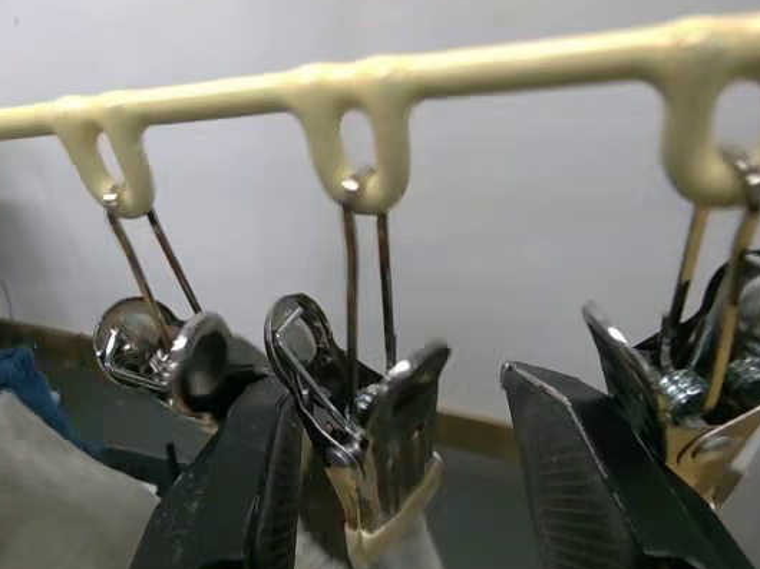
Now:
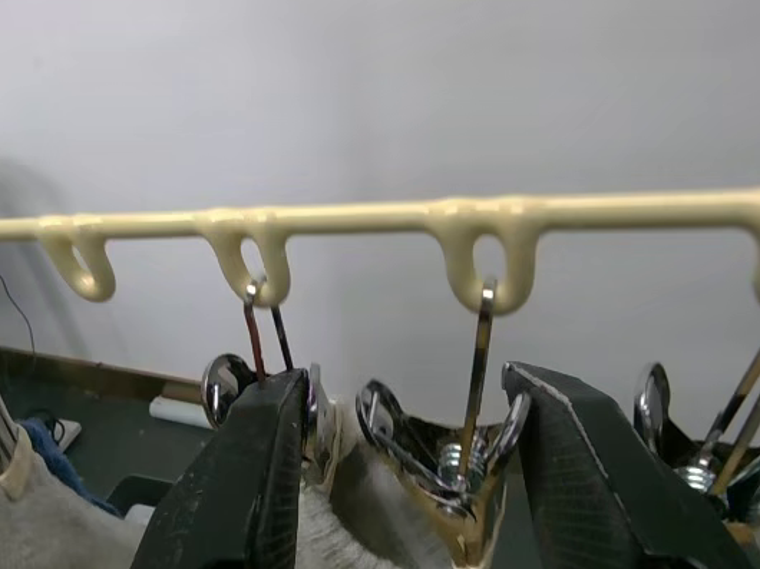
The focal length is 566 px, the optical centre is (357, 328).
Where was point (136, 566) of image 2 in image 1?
on the gripper
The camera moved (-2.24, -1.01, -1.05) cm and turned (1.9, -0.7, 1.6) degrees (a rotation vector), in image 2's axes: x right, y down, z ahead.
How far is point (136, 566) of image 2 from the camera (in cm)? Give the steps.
Match in image 1: it moves with the camera, so can't triangulate
Estimated depth ≈ 6.2 cm
